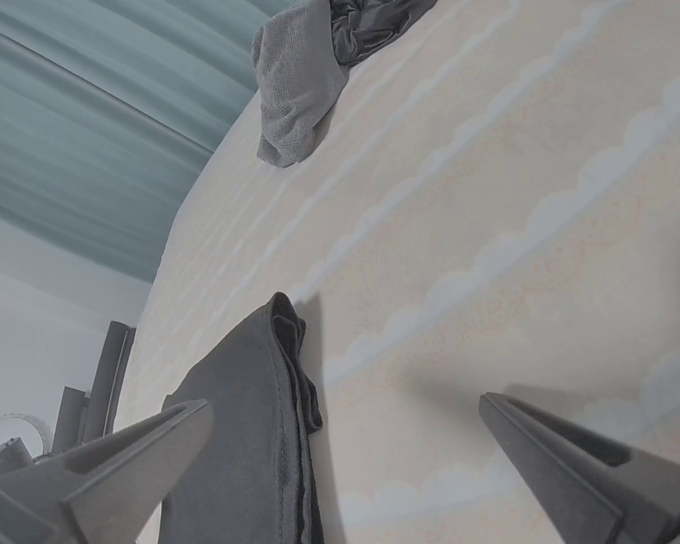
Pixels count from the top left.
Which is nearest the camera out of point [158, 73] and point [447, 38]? point [447, 38]
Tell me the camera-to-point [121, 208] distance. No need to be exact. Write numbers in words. one thousand seven hundred thirty-one millimetres
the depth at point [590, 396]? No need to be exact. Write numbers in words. seventy-three millimetres
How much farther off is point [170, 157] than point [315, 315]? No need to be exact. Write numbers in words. one thousand three hundred ten millimetres
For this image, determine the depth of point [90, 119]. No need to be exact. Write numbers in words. one thousand two hundred fourteen millimetres
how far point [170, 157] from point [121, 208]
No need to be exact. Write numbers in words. six hundred twenty-one millimetres
